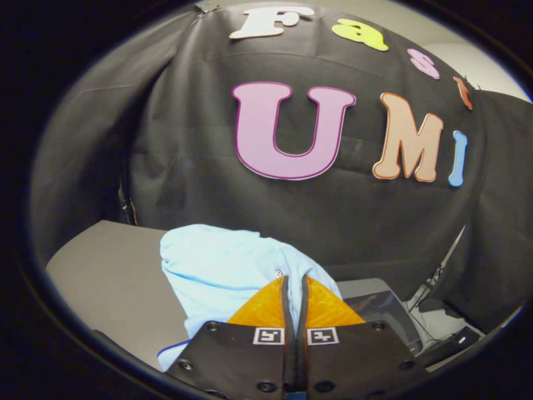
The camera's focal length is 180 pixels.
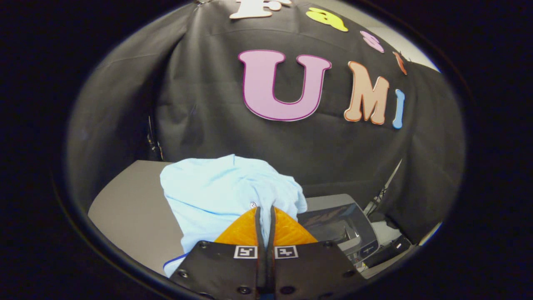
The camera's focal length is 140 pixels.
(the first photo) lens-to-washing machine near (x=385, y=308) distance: 12.0 in
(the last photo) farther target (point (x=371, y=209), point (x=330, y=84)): point (x=371, y=209)
